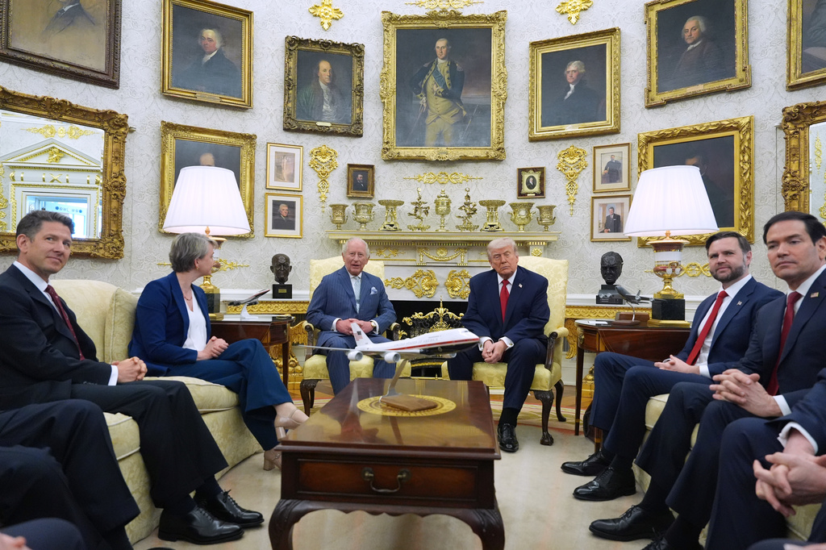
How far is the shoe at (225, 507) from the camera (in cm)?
223.2
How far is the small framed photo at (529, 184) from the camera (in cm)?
550.0
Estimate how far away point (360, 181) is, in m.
5.607
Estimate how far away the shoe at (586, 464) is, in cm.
280.9
